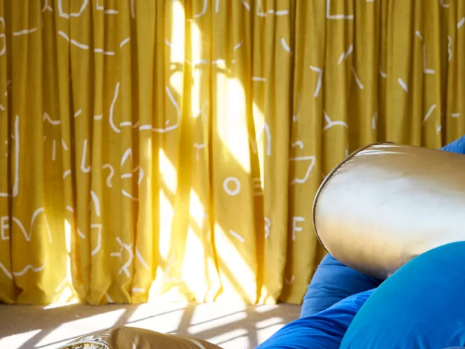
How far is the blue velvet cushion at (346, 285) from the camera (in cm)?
146.8
